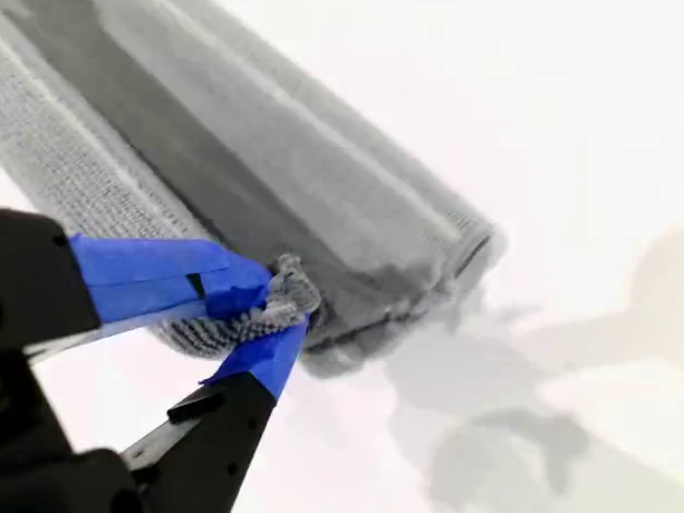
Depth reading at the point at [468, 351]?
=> 19.6cm
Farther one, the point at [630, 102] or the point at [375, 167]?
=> the point at [375, 167]
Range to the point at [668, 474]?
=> 17.5cm
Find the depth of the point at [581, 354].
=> 17.8cm
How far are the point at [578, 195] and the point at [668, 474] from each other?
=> 10.3cm
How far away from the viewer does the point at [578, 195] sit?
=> 16.4cm
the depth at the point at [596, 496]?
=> 18.7cm
